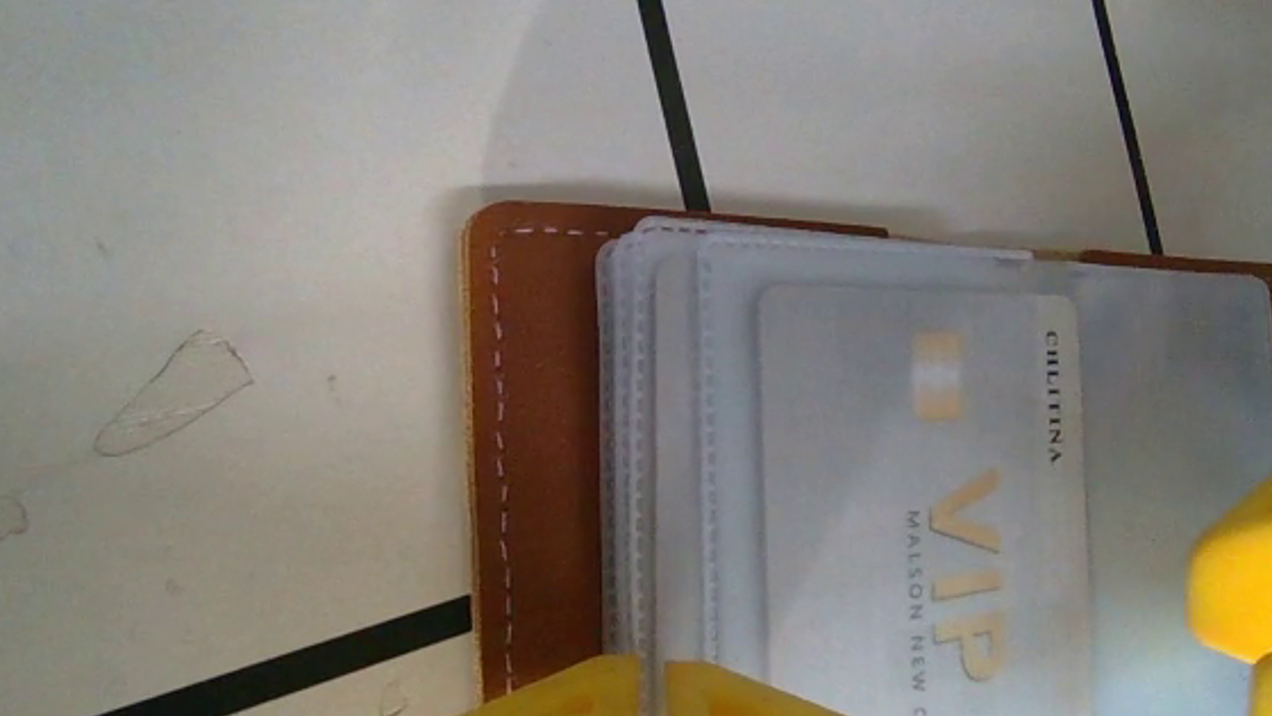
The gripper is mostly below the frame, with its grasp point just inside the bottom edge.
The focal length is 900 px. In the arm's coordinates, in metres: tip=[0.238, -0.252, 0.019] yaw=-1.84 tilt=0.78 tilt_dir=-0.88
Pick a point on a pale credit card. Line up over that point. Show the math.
Pale credit card: at (934, 530)
Where the gripper would land: (594, 686)
Gap right in the picture ~ 0.037 m
Gap up in the picture ~ 0.019 m
Picture right, in the arm's axes = (cos(yaw), sin(yaw)) = (cos(-1.84), sin(-1.84)) = (-0.266, -0.964)
Picture up, in the arm's axes = (-sin(yaw), cos(yaw)) = (0.964, -0.266)
Move = gap right * picture right + gap up * picture up = 0.037 * (-0.266, -0.964) + 0.019 * (0.964, -0.266) = (0.008, -0.041) m
New position = tip + move = (0.238, -0.252) + (0.008, -0.041) = (0.246, -0.293) m
Distance to move = sqrt(0.008**2 + (-0.041)**2) = 0.042 m
Lined up to begin with (within 0.02 m)? 0.042 >= 0.02, so no
